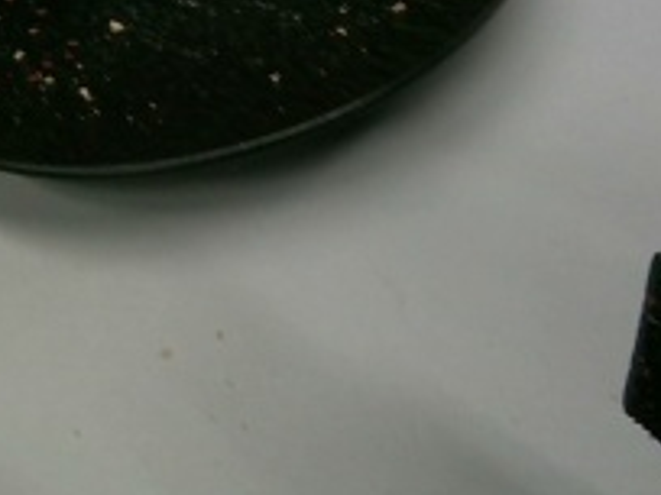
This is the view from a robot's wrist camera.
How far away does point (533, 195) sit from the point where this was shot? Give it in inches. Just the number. 6.8
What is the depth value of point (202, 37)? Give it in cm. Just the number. 20.2
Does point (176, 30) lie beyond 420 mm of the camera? no
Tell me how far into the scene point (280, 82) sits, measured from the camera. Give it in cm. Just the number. 17.9
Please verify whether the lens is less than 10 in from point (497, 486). yes
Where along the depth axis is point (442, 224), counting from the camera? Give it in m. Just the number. 0.169
